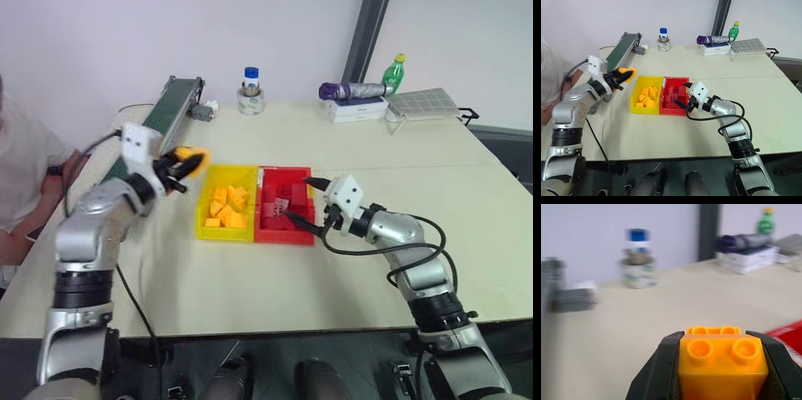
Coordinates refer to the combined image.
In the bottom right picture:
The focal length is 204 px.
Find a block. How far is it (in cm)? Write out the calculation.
Pixel: (722, 371)
Edge pixels: (680, 384), (762, 384)
Size in pixels = 762 - 680 = 82 px
Physical size: about 2.9 cm
Depth = focal length * physical size / size in pixels = 204 * 2.9 / 82 = 7.2 cm
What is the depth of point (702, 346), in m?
0.076
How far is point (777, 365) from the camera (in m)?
0.067
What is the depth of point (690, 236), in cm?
80.3
